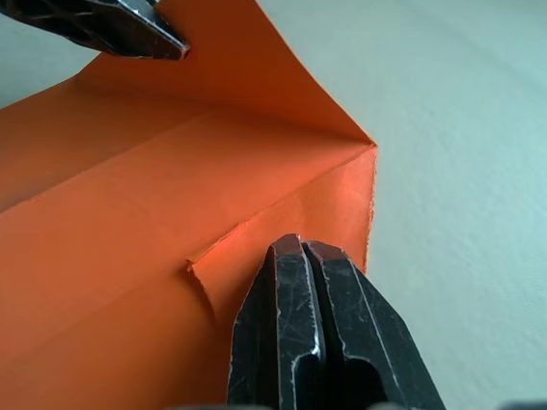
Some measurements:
distance camera to the surface at (x=459, y=302): 10.1 centimetres.
sensor-to-surface at (x=544, y=145) distance: 13.3 centimetres.
the surface at (x=303, y=168)–the surface at (x=127, y=241) distance: 5.6 centimetres.
